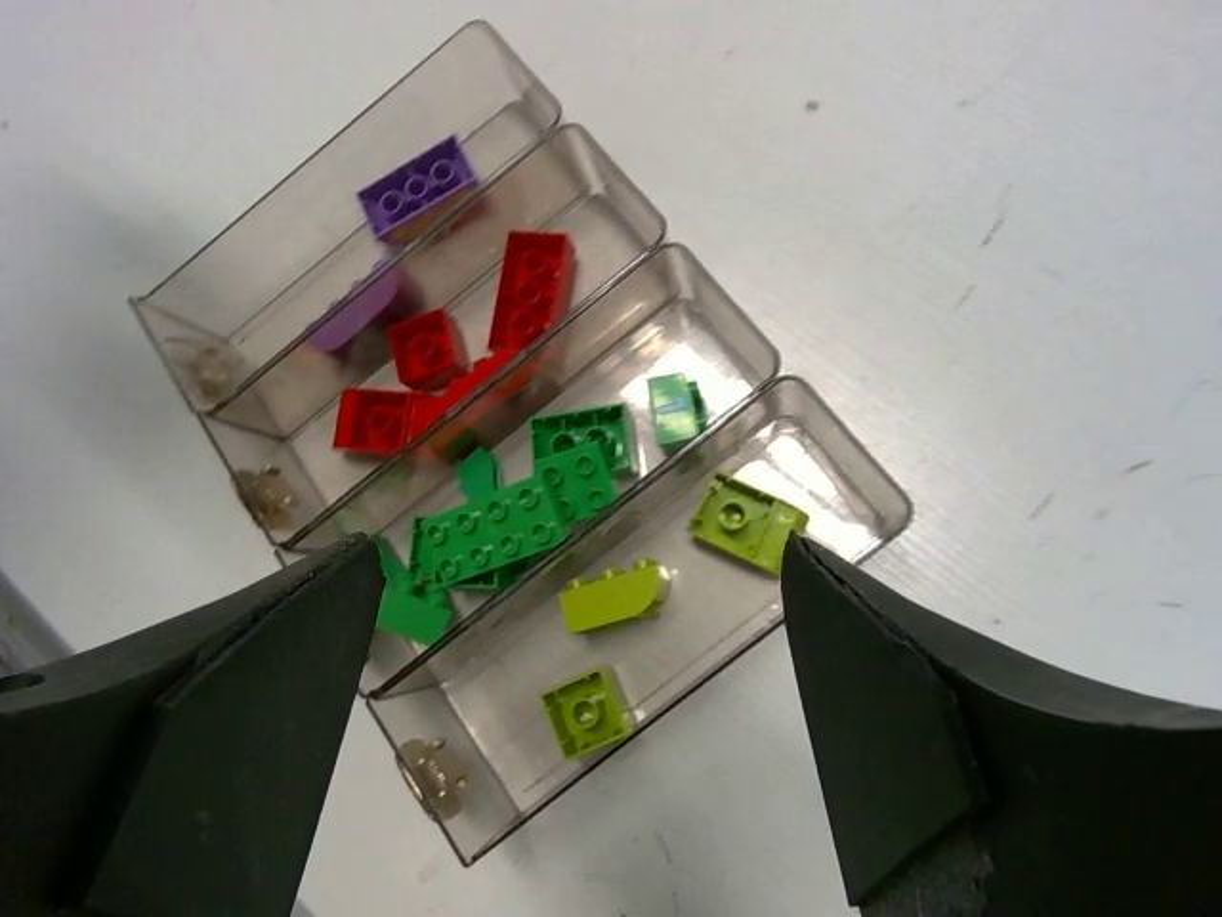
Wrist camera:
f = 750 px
If this picture were rotated 90 degrees counterclockwise, which of the yellow-green lego at (621, 597) or the purple plastic brick at (426, 186) would be further left? the purple plastic brick
To get the purple plastic brick at (426, 186) sliding away from the yellow-green lego at (621, 597), which side of it do I hit, left or right, camera view? right
To get the purple plastic brick at (426, 186) out of the picture by the shortest sideways route, do I slide it left or right? left
